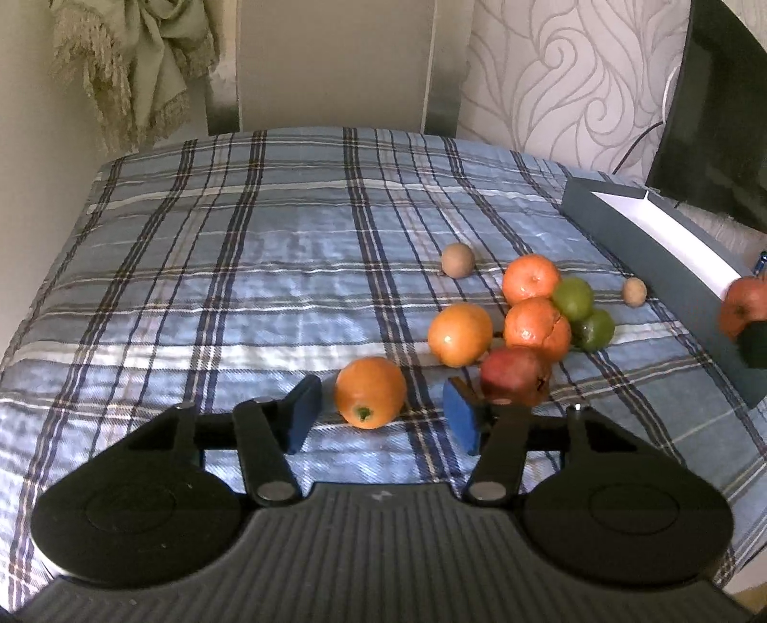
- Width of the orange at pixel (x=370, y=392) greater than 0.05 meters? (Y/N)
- N
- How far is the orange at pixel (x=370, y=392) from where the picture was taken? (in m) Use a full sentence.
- The orange at pixel (x=370, y=392) appears at a camera distance of 0.143 meters.
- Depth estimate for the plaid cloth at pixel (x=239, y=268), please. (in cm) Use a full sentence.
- The plaid cloth at pixel (x=239, y=268) is at a depth of 23.4 centimeters.
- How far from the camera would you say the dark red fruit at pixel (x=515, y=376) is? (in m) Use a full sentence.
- The dark red fruit at pixel (x=515, y=376) lies at roughly 0.151 meters from the camera.
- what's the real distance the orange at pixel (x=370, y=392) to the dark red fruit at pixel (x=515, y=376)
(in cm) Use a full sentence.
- The distance of the orange at pixel (x=370, y=392) from the dark red fruit at pixel (x=515, y=376) is about 6.5 centimeters.
